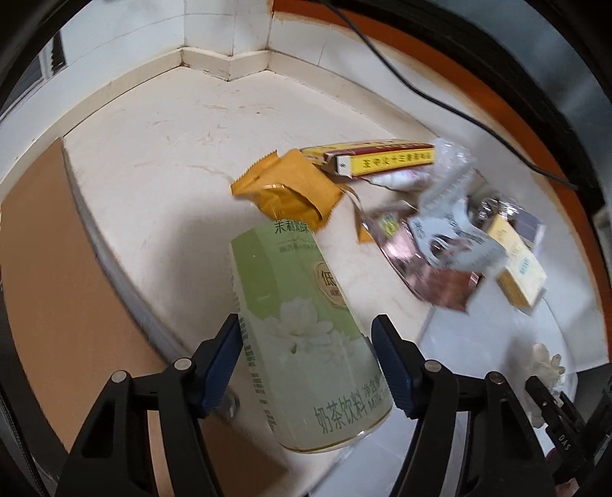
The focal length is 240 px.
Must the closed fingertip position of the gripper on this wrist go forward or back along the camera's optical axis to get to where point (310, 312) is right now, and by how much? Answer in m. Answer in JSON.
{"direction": "back", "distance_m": 0.037}

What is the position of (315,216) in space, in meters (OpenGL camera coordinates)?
(0.008, 0.031, -0.176)

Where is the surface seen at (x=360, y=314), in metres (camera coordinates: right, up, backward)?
(0.042, -0.043, -0.171)

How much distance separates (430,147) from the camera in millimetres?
208

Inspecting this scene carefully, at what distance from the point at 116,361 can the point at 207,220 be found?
0.13 metres

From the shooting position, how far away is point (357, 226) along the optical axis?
0.20 meters

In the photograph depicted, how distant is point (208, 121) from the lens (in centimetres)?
22.7

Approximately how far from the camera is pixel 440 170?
0.21 metres

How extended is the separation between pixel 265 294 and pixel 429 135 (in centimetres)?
29.0

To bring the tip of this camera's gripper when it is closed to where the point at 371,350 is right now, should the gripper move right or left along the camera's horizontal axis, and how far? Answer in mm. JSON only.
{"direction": "right", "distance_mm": 31}

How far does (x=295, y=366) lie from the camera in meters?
0.09

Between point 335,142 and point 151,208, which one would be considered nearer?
point 151,208

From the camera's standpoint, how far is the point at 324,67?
0.848ft

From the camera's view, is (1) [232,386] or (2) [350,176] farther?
(2) [350,176]

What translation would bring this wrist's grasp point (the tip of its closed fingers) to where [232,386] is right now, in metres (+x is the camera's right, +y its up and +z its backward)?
(-0.047, -0.049, -0.002)

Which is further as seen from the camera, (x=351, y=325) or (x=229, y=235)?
(x=229, y=235)

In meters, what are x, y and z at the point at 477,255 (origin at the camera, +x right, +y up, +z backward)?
(0.161, 0.002, -0.177)

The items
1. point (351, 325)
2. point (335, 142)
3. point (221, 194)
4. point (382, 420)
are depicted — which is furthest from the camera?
point (335, 142)

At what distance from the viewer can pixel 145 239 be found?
0.522 ft

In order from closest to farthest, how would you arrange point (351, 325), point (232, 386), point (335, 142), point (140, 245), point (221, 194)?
point (351, 325)
point (232, 386)
point (140, 245)
point (221, 194)
point (335, 142)

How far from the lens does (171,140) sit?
0.21 meters

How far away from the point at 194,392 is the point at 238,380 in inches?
3.20

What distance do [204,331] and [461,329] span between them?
8.90 inches

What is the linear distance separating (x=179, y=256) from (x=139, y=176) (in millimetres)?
107

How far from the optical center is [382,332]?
95mm

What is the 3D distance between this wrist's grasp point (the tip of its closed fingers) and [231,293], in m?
0.06

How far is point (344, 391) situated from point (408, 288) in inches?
5.30
